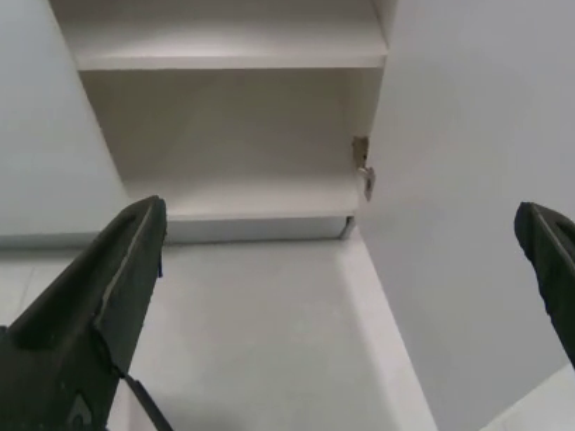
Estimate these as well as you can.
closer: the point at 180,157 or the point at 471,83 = point at 471,83
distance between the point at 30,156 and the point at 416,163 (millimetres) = 503
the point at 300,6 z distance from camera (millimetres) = 607
